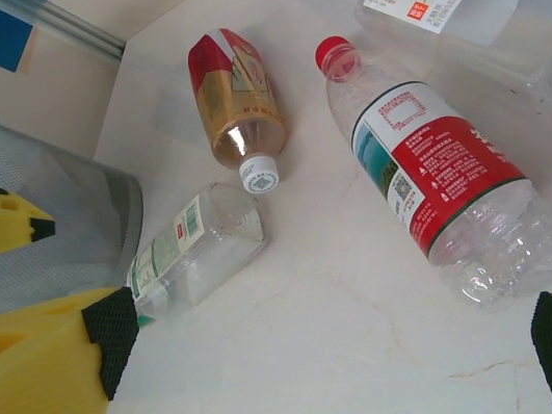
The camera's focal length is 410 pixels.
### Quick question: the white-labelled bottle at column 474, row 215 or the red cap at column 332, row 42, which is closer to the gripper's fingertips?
The white-labelled bottle

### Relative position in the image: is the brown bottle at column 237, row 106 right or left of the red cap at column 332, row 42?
Left

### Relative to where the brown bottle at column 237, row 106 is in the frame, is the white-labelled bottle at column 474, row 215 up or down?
Down

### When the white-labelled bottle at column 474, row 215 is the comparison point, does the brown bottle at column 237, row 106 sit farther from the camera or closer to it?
Farther

